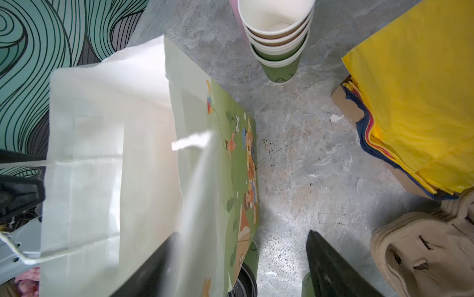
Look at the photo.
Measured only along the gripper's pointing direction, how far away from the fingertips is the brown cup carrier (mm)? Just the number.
99
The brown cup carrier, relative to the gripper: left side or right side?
right
